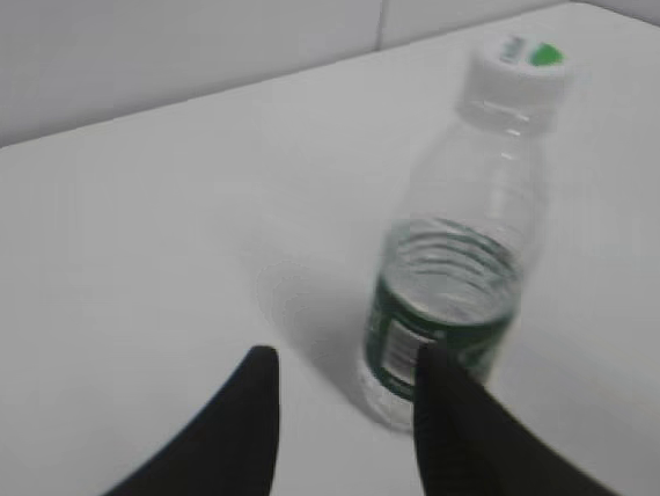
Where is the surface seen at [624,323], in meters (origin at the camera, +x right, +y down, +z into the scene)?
(0.163, 0.042, 0.319)

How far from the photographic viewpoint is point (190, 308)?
305 mm

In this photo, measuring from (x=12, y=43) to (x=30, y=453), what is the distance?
29.5cm

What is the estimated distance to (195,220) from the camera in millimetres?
359

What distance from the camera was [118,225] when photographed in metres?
0.351

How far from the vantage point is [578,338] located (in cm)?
30.8

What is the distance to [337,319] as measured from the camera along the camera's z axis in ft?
1.005

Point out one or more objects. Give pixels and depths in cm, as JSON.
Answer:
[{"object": "bottle", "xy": [457, 274], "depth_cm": 20.1}, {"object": "cap", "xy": [520, 75], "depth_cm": 16.2}]

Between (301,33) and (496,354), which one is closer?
(496,354)

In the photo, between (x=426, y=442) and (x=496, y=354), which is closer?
(x=426, y=442)

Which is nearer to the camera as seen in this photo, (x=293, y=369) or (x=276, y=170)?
(x=293, y=369)

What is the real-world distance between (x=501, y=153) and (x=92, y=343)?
21.4cm

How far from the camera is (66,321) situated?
0.293 m

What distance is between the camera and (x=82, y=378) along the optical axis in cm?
26.9

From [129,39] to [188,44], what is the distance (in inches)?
2.00

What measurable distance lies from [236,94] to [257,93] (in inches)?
0.72

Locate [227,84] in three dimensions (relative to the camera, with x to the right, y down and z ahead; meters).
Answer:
(-0.095, -0.152, 0.522)

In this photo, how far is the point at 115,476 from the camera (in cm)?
23.6
